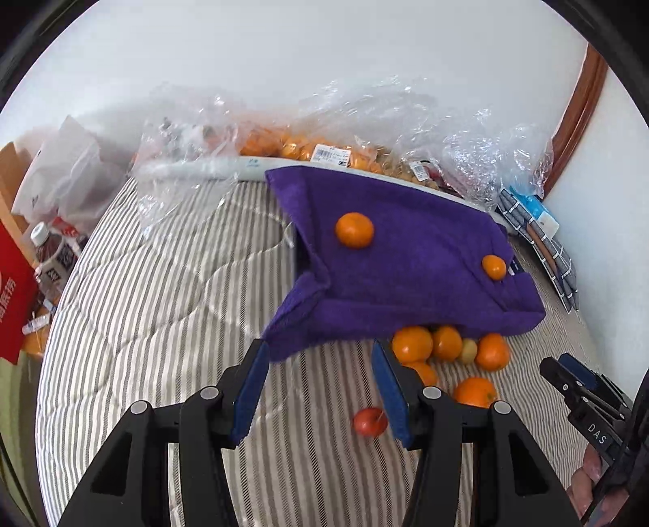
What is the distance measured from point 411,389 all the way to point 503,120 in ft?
1.49

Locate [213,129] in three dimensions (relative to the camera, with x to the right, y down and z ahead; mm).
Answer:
(-123, -176, 229)

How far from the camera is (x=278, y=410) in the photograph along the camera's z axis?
157mm

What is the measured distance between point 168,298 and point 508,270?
1.434ft

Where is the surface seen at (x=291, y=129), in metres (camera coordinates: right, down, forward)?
(-0.050, -0.253, 0.359)

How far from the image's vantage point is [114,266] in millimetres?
193

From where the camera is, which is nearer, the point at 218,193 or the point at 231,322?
the point at 231,322

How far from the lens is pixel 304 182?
27.2 cm

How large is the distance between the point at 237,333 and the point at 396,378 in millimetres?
138

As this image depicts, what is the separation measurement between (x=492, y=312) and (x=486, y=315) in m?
0.01

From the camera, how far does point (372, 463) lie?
14.1 centimetres

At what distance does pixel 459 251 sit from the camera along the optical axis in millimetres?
302

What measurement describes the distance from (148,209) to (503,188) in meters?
0.57

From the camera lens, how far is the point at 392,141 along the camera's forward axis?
0.38 m

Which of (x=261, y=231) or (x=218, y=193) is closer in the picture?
(x=261, y=231)

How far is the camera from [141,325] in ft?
0.55

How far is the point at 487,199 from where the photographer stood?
0.36 meters

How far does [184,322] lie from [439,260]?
28.6 centimetres

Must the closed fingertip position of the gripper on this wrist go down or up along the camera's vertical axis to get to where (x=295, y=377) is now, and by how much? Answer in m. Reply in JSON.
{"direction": "down", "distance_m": 0.037}

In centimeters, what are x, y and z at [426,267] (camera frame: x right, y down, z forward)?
(12.3, -1.6, 27.2)

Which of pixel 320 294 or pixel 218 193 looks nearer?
pixel 320 294

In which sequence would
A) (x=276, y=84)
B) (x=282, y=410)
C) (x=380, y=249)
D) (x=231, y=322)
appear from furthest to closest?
(x=276, y=84), (x=380, y=249), (x=231, y=322), (x=282, y=410)

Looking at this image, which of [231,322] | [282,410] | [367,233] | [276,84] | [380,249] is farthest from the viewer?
[276,84]

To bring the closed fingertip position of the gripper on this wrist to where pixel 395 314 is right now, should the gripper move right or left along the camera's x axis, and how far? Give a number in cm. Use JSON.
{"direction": "right", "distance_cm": 5.8}

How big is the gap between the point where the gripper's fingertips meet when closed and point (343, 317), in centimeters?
5.3

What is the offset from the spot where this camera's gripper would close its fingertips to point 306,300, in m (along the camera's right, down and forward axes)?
(-0.009, -0.022, 0.036)

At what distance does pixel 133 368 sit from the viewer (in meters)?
0.14
